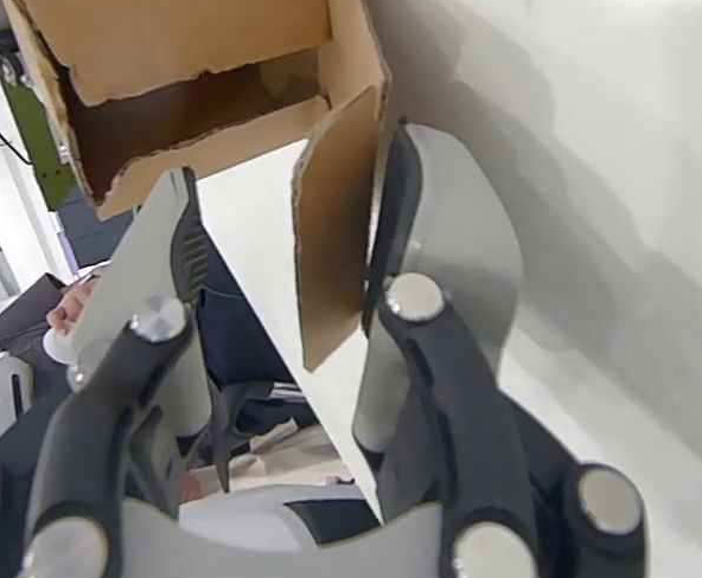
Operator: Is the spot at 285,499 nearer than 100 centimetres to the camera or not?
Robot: Yes
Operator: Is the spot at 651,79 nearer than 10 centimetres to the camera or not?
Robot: Yes
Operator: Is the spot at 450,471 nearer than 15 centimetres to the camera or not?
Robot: Yes
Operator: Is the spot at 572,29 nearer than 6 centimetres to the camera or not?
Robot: No
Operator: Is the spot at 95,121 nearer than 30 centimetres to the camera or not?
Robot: Yes
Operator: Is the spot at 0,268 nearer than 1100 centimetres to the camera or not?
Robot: Yes
